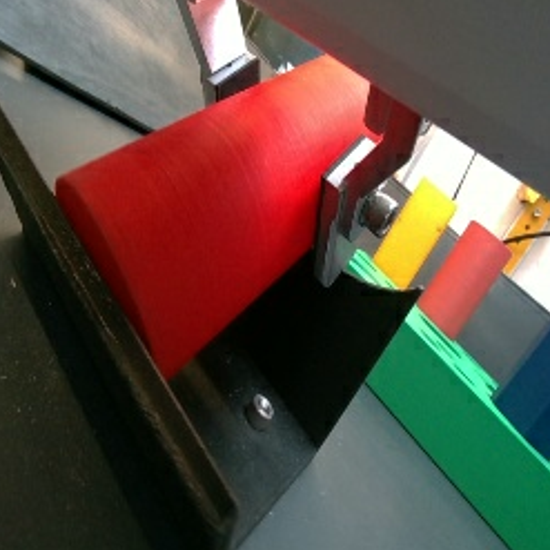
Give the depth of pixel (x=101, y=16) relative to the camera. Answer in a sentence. The distance between the camera and pixel (x=101, y=16) comes out to 0.312 metres.
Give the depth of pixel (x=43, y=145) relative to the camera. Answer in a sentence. The distance between the camera and pixel (x=43, y=145) comes out to 0.192 metres.
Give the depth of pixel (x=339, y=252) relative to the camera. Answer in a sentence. The distance between the camera and pixel (x=339, y=252) comes out to 0.119 metres.
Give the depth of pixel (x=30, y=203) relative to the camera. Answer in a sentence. The distance between the camera and pixel (x=30, y=203) comes out to 0.086 metres.
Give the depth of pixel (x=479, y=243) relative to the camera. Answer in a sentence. The distance between the camera and pixel (x=479, y=243) comes out to 0.401 metres.
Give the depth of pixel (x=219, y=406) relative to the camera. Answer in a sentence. The distance between the camera and pixel (x=219, y=406) comes out to 0.129 metres.
